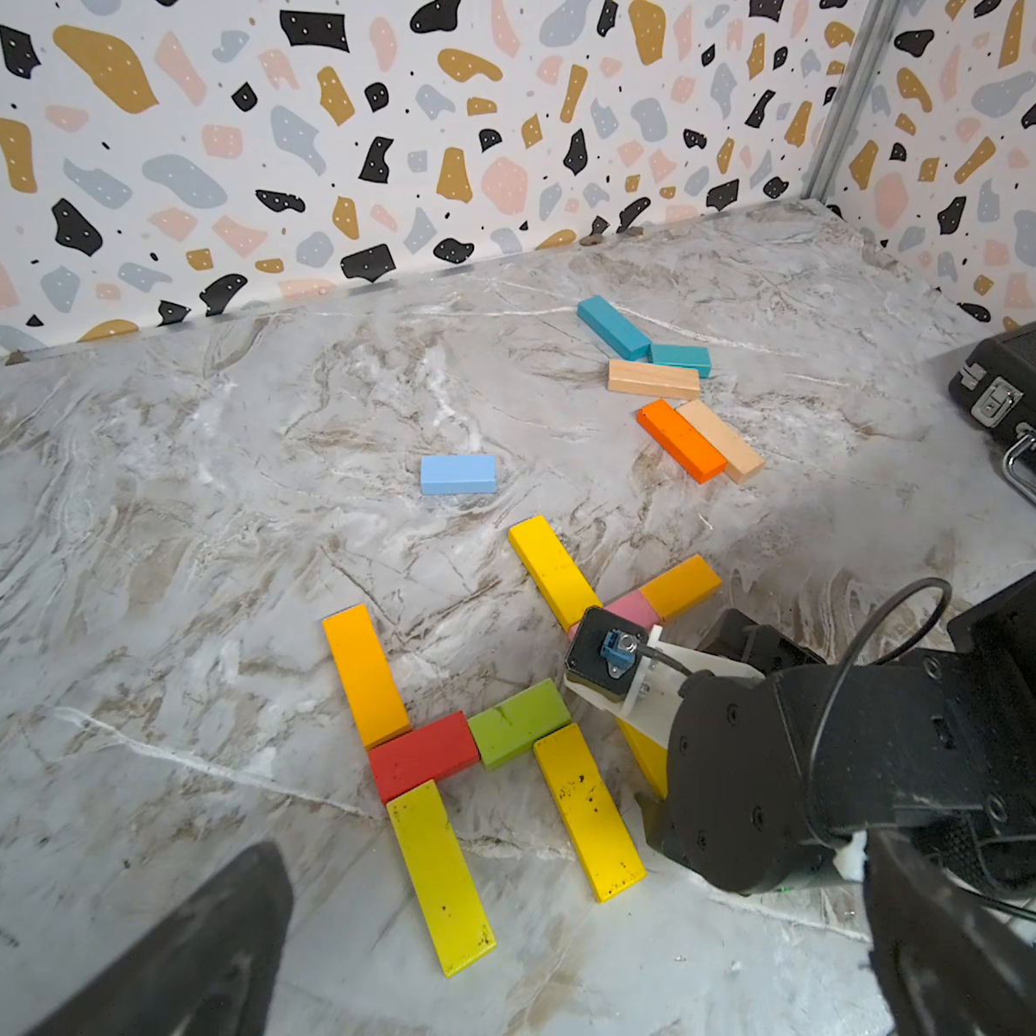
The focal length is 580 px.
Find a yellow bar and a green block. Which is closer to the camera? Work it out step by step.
Yellow bar: pixel (459, 930), depth ~ 30.1 cm
Green block: pixel (528, 717), depth ~ 36.5 cm
Depths: 30.1 < 36.5
Closer: yellow bar
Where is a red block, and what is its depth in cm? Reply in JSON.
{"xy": [431, 753], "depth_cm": 34.7}
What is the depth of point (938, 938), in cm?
7.3
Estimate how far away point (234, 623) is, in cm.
39.6
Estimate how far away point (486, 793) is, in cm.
35.0
